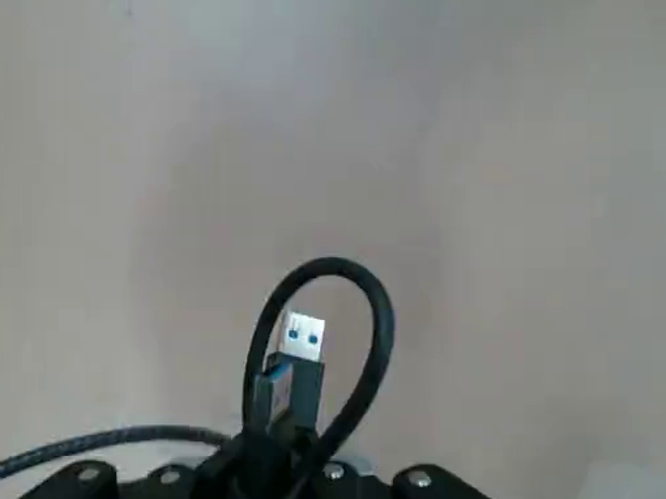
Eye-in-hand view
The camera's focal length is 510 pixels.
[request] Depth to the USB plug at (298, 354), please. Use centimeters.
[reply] 12.8
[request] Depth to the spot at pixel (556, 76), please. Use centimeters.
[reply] 36.6
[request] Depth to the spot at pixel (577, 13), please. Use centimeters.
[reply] 35.8
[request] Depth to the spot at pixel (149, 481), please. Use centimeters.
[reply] 10.4
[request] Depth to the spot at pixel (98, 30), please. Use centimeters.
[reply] 34.1
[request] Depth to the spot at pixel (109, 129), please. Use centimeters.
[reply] 35.4
